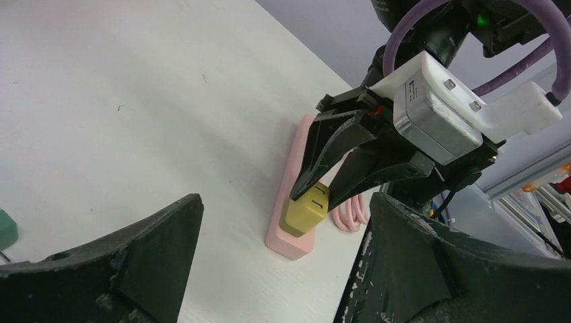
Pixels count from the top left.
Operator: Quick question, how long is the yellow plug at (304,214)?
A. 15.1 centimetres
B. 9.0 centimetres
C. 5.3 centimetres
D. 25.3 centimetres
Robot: C.
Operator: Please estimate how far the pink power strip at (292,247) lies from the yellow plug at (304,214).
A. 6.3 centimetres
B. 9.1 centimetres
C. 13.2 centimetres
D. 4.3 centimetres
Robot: D.
